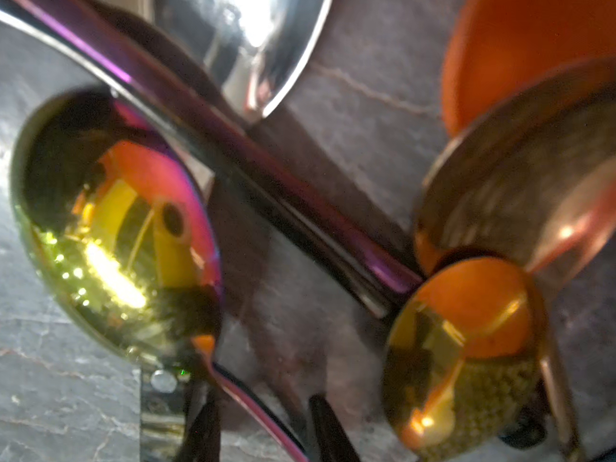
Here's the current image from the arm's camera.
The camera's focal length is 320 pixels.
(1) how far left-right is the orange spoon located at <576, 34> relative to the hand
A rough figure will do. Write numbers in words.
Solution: right by two inches
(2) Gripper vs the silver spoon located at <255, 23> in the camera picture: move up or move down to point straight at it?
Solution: up
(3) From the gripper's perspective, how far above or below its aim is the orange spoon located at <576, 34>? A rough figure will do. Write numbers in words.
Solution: up by four inches
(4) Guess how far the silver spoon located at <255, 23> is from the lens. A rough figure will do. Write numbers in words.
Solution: two inches
